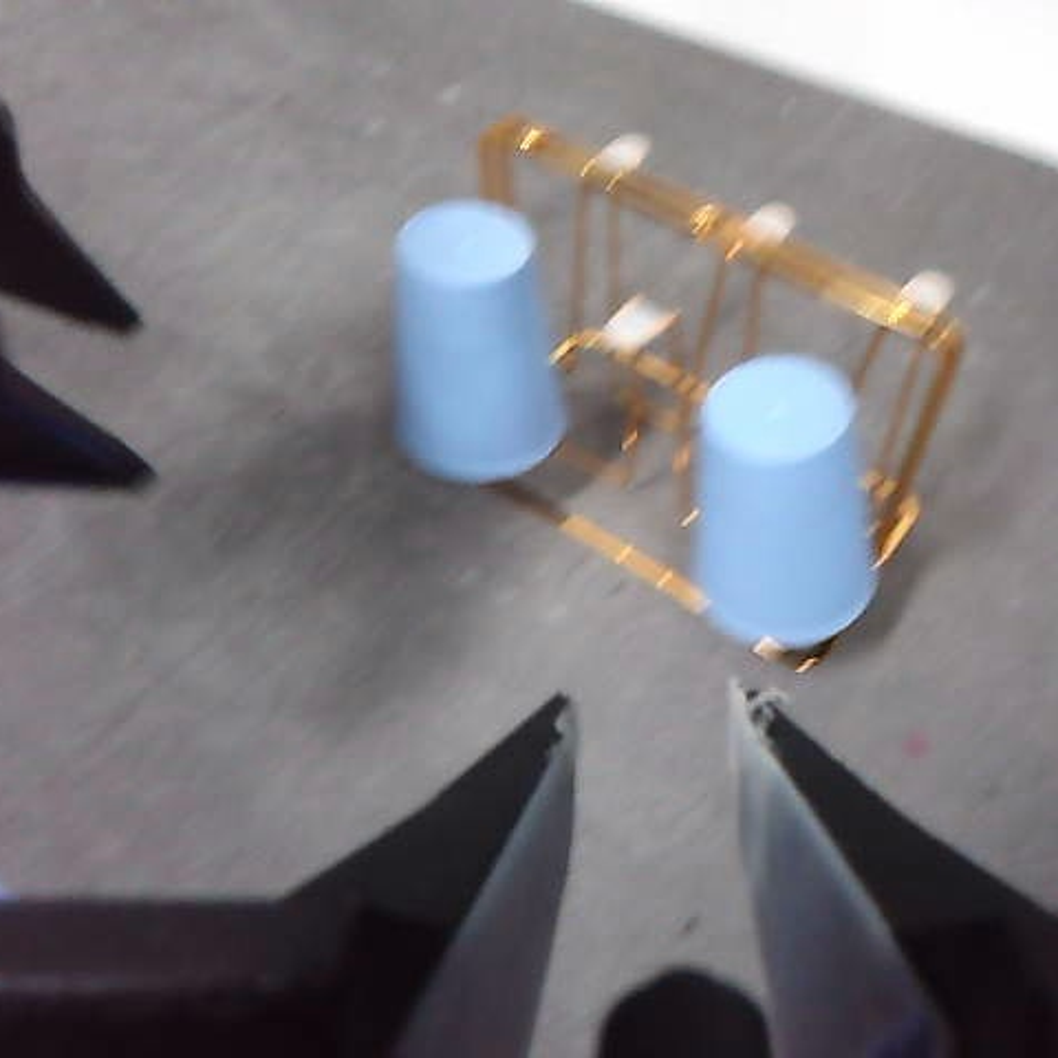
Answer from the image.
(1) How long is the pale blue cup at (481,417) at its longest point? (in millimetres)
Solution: 124 mm
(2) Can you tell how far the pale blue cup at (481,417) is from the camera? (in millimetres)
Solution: 437 mm
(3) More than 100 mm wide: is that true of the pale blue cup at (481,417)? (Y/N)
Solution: N
